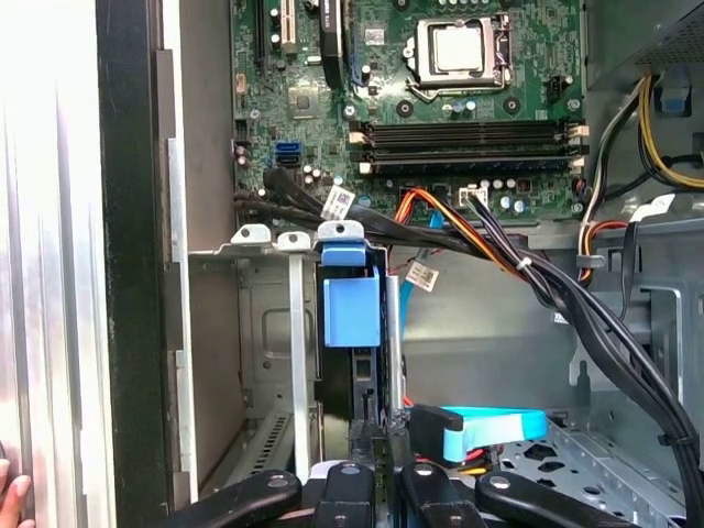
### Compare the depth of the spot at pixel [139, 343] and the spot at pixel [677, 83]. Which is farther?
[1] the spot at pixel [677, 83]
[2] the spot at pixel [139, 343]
1

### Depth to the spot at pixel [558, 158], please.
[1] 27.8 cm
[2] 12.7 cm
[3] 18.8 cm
1

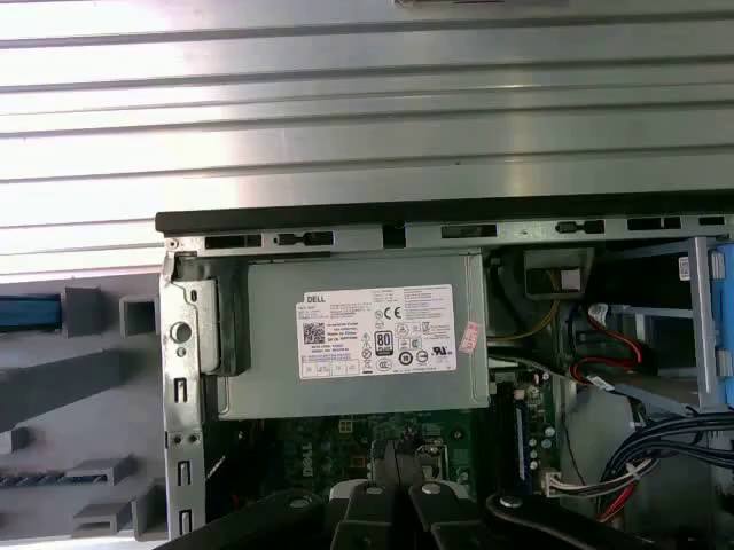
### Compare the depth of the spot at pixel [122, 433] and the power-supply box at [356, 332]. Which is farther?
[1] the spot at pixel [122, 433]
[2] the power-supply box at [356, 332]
1

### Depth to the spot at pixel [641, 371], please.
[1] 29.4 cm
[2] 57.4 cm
1

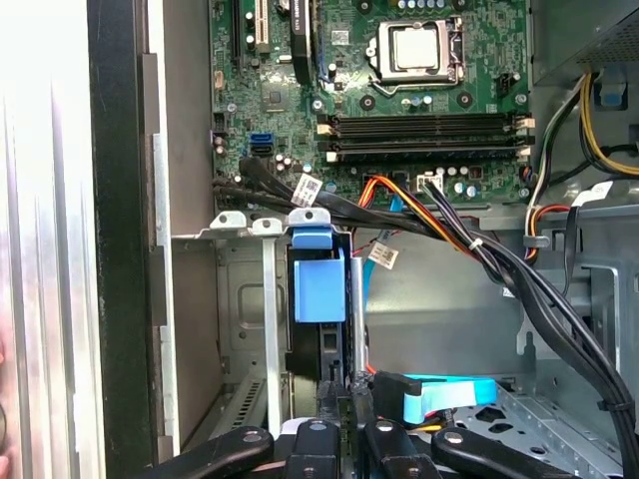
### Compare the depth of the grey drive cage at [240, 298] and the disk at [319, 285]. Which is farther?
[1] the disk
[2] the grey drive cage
2

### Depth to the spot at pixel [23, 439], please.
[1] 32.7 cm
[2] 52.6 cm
1

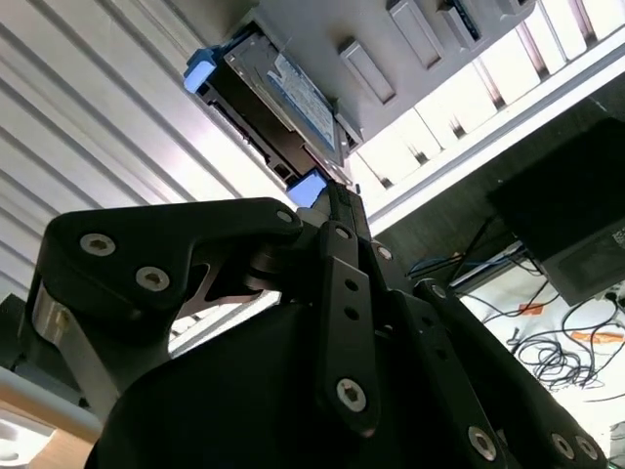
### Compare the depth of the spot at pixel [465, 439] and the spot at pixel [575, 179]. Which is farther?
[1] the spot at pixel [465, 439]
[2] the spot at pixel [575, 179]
2

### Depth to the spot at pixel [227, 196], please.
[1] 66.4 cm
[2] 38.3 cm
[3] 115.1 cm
2

